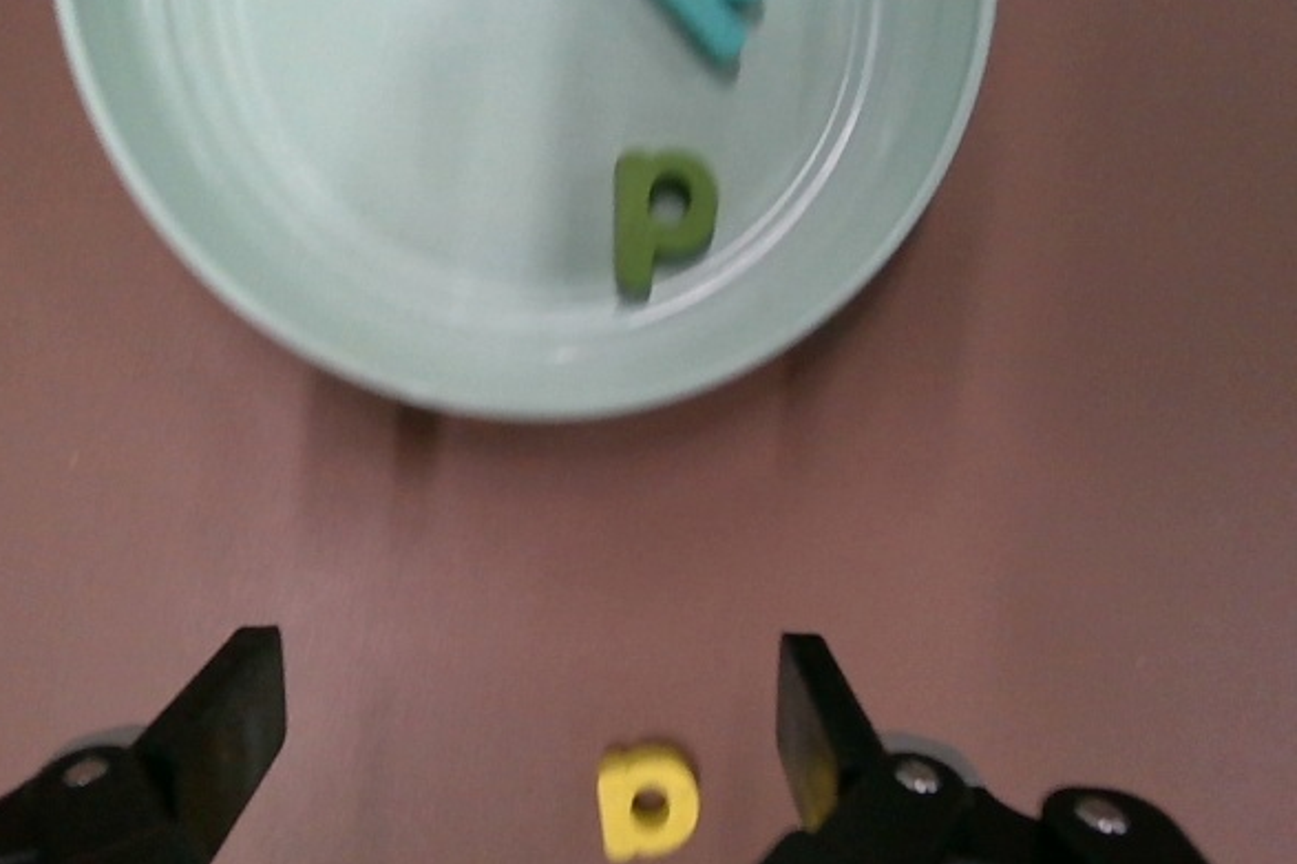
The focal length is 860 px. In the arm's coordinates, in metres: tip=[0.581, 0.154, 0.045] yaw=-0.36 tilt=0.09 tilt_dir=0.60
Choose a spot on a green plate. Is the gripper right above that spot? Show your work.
Green plate: pixel (213, 228)
Where the gripper would land: (540, 571)
Error right in the image: about -0.067 m
Error up in the image: about 0.085 m
Image right, in the arm's axes = (cos(yaw), sin(yaw)) = (cos(-0.36), sin(-0.36)) = (0.936, -0.352)
Image up, in the arm's axes = (-sin(yaw), cos(yaw)) = (0.352, 0.936)
Move = error right * image right + error up * image up = -0.067 * (0.936, -0.352) + 0.085 * (0.352, 0.936) = (-0.033, 0.103) m
Target = tip + move = (0.581, 0.154) + (-0.033, 0.103) = (0.548, 0.257) m
Distance to move = sqrt((-0.033)^2 + 0.103^2) = 0.108 m
Lined up (within 0.02 m)? 0.108 >= 0.02, so no
